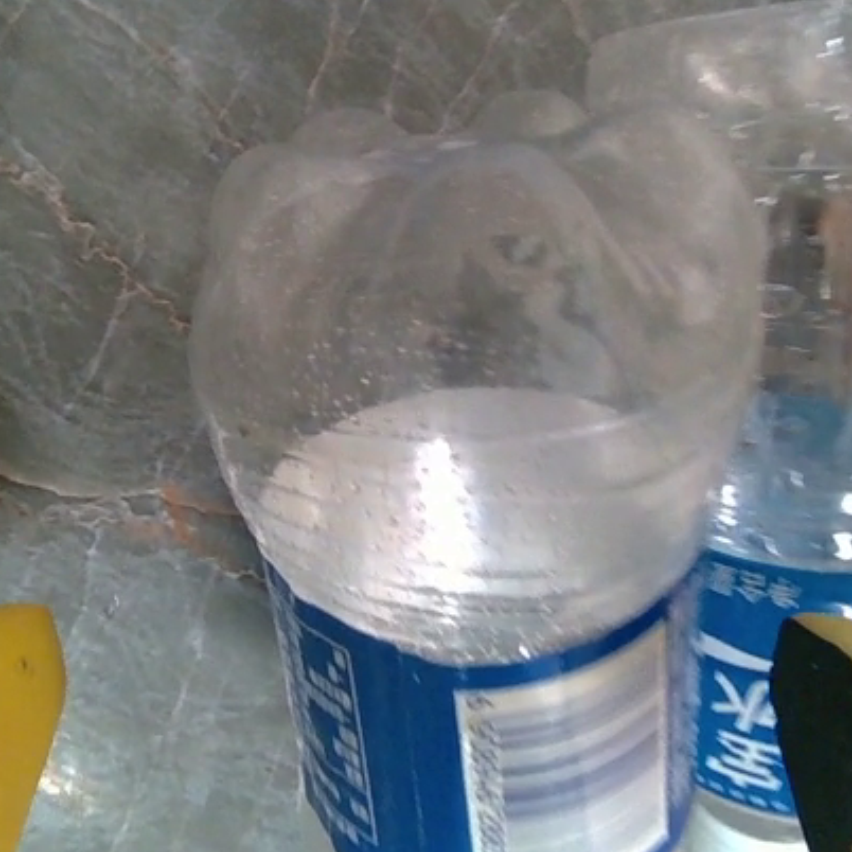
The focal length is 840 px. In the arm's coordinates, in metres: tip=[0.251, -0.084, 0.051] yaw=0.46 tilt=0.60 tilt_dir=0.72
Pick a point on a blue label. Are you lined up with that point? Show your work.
Blue label: at (431, 761)
Going straight down, the gripper lands at: (409, 660)
Offset right in the image ≈ -0.002 m
Offset up in the image ≈ -0.007 m
Image right, in the arm's axes = (cos(yaw), sin(yaw)) = (cos(0.46), sin(0.46)) = (0.896, 0.444)
Image up, in the arm's axes = (-sin(yaw), cos(yaw)) = (-0.444, 0.896)
Move = offset right * image right + offset up * image up = -0.002 * (0.896, 0.444) + (-0.007) * (-0.444, 0.896) = (0.001, -0.007) m
New position = tip + move = (0.251, -0.084) + (0.001, -0.007) = (0.252, -0.091) m
Distance to move = sqrt(0.001^2 + (-0.007)^2) = 0.007 m
Lined up (within 0.02 m)? 0.007 < 0.02, so yes
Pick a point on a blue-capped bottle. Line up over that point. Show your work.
Blue-capped bottle: at (528, 528)
Going straight down, the gripper lands at: (409, 660)
Offset right in the image ≈ 0.010 m
Offset up in the image ≈ 0.017 m
Image right, in the arm's axes = (cos(yaw), sin(yaw)) = (cos(0.46), sin(0.46)) = (0.896, 0.444)
Image up, in the arm's axes = (-sin(yaw), cos(yaw)) = (-0.444, 0.896)
Move = offset right * image right + offset up * image up = 0.010 * (0.896, 0.444) + 0.017 * (-0.444, 0.896) = (0.001, 0.020) m
New position = tip + move = (0.251, -0.084) + (0.001, 0.020) = (0.252, -0.064) m
Distance to move = sqrt(0.001^2 + 0.020^2) = 0.02002 m
Lined up already (within 0.02 m)? 0.02002 >= 0.02, so no
